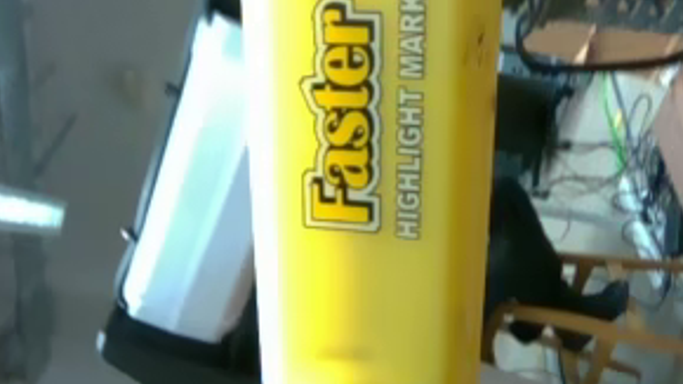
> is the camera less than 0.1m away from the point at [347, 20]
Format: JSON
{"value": true}
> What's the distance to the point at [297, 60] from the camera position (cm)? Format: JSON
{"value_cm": 7.3}
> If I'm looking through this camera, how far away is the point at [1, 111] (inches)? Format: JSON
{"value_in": 177.4}
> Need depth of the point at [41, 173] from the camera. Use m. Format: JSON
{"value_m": 4.866}
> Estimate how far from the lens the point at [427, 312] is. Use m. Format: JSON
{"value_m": 0.078}
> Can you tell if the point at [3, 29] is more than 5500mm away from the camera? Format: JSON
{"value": false}
